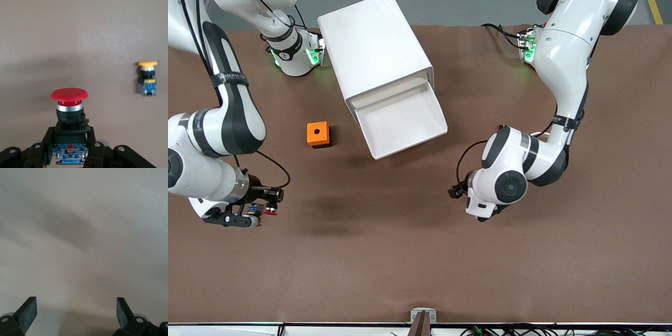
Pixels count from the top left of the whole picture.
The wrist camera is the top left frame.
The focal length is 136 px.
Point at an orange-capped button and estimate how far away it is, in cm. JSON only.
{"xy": [147, 78], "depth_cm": 30.3}
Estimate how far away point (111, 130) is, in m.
0.369
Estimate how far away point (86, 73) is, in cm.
33.5
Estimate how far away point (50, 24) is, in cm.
31.1
